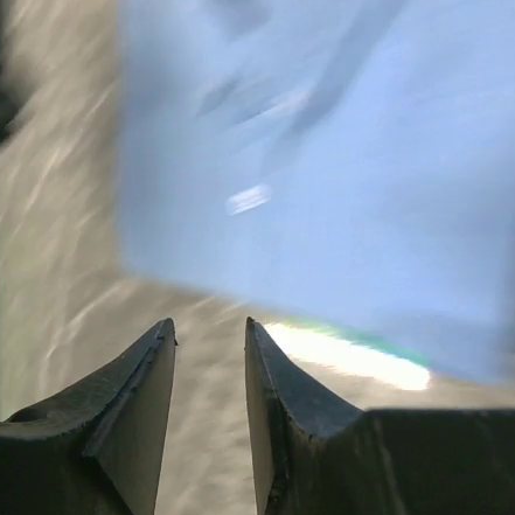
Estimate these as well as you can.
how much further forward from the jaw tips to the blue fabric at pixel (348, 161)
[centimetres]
Close to 13.5 centimetres.
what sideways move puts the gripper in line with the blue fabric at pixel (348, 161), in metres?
Roughly 0.075 metres right.
